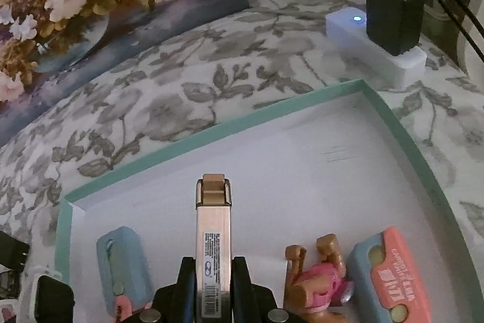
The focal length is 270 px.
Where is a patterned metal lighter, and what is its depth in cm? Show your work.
Position in the image: (213, 262)
Edges: (196, 262), (231, 262)
Size in pixels = 231 - 196 = 35 px
Real size: about 1.5 cm
Distance from the camera = focal length * real size / size in pixels = 270 * 1.5 / 35 = 11.6 cm
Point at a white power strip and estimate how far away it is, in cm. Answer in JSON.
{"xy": [374, 54], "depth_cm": 18.8}
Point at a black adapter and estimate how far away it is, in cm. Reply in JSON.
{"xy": [394, 19], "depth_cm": 14.0}
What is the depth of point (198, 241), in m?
0.114
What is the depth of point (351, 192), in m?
0.166
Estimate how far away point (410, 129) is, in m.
0.169
